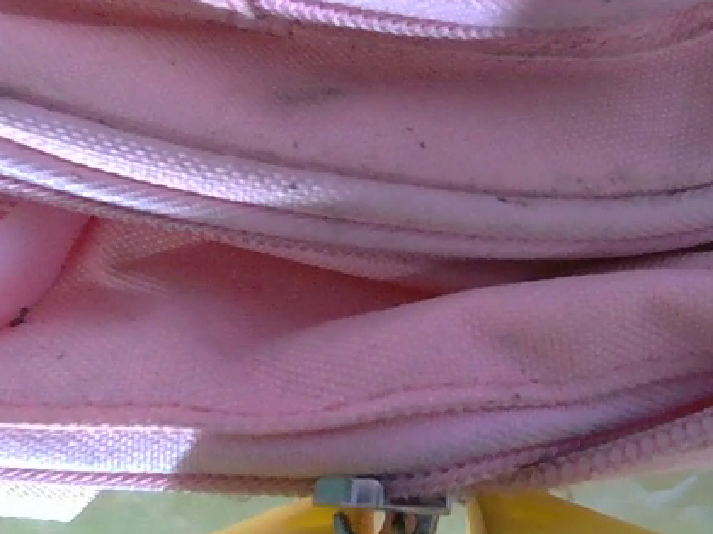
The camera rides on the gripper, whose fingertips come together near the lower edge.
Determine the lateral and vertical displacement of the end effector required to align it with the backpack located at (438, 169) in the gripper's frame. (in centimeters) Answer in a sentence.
To aim the arm at the backpack, jog it 0.2 cm right and 4.8 cm up.
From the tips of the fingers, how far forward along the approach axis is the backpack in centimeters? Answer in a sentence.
Along where the gripper points, the separation between its tips and the backpack is 0.7 cm.
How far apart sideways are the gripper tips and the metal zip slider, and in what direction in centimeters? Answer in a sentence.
The lateral move that lines the hand up with the metal zip slider is 0.1 cm left.
